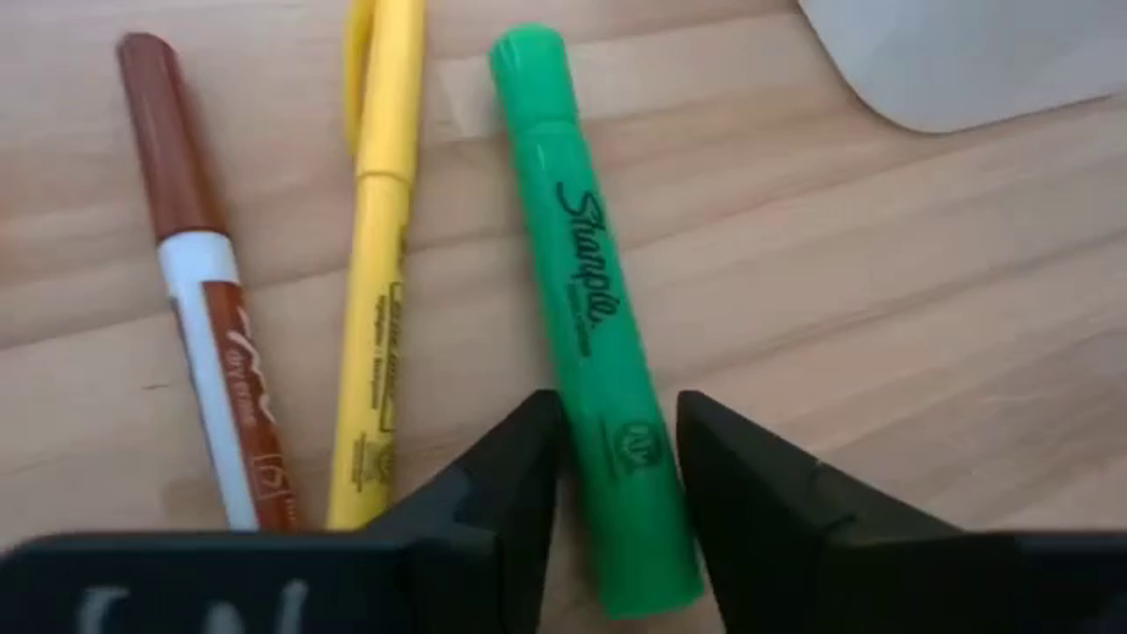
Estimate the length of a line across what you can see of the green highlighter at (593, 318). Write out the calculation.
Physical span ≈ 1.5 cm
Endpoints: (546, 328), (631, 311)
Apparent span = √((631 - 546)² + (328 - 311)²) = 87 px
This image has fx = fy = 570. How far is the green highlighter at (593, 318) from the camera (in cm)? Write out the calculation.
Distance = focal length × physical span / apparent span = 570 × 1.5 / 87 = 9.8 cm
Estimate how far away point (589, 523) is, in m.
0.094
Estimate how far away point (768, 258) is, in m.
0.127
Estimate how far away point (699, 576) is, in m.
0.092
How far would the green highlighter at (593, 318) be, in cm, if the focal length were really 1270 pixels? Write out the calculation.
Distance = focal length × physical span / apparent span = 1270 × 1.5 / 87 = 21.9 cm
